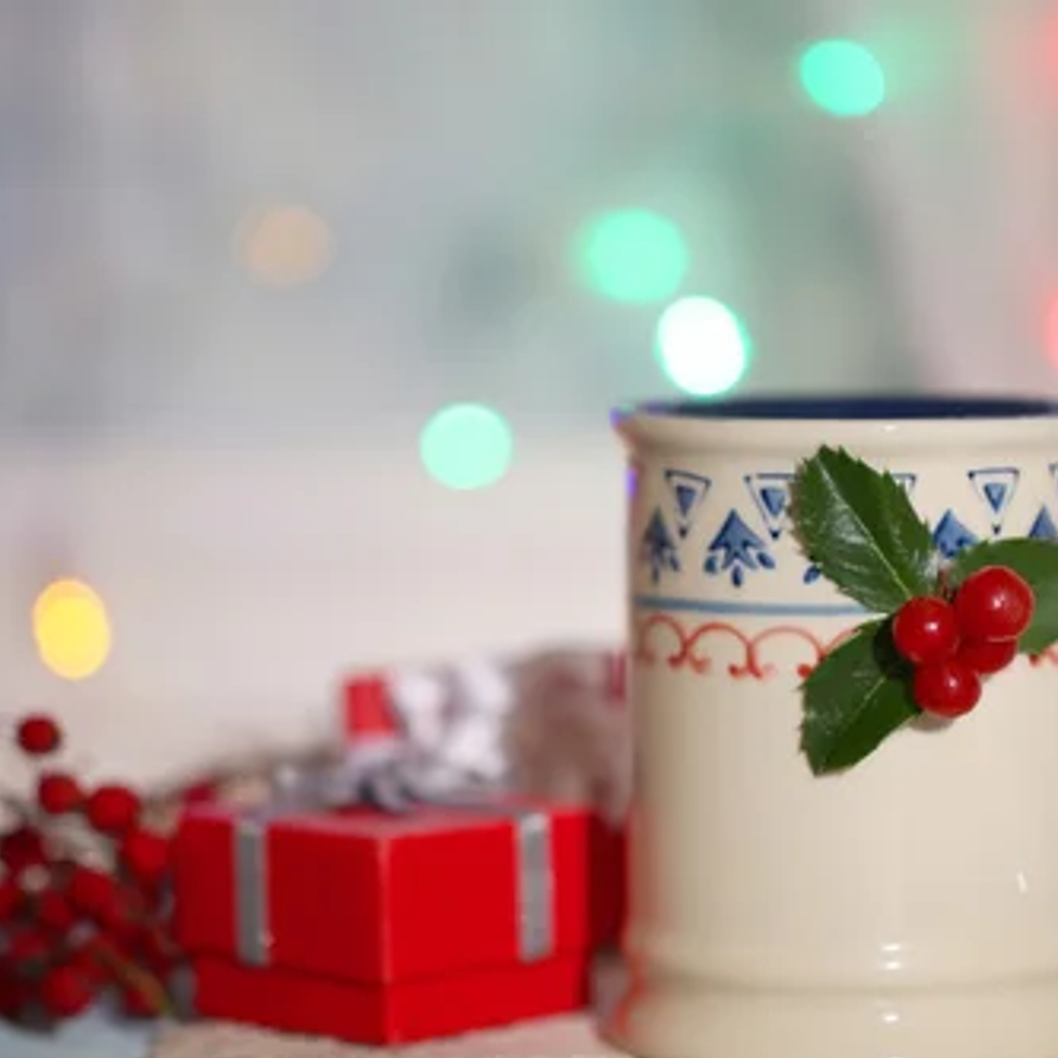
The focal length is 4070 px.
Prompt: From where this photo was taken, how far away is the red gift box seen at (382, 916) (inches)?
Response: 29.1

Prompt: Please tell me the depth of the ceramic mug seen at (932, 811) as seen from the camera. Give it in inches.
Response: 27.8

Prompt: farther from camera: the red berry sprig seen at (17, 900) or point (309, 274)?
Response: point (309, 274)

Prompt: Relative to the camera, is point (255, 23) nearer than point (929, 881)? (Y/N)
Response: N

